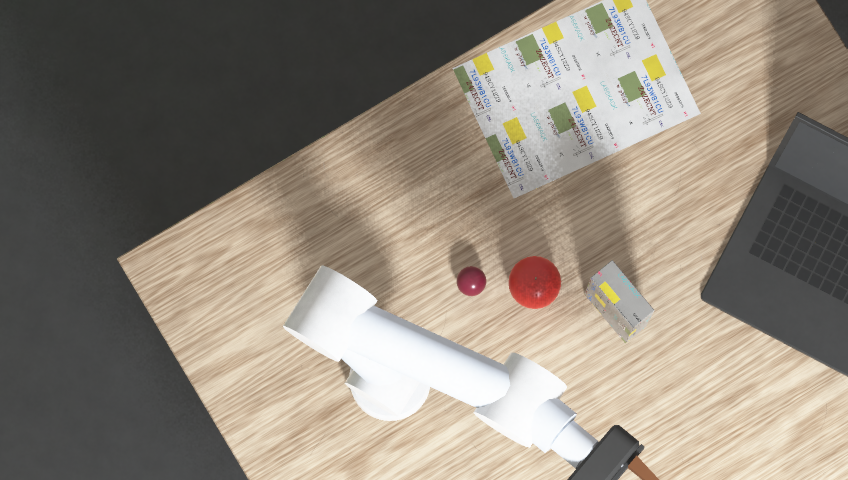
(1) I want to know how far the ball seen at (471,281) is from the box seen at (619,301). In m, please.
Solution: ~0.24m
(2) depth from camera for the ball seen at (471,281)
In m, please.
Solution: ~4.84m
(3) Which one is more in the foreground, the spot at pixel (529,4) or the spot at pixel (528,429)?
Solution: the spot at pixel (528,429)
(4) How much distance lies between the spot at pixel (762,324) and the spot at pixel (528,429), point to point in m?
Solution: ~0.50m
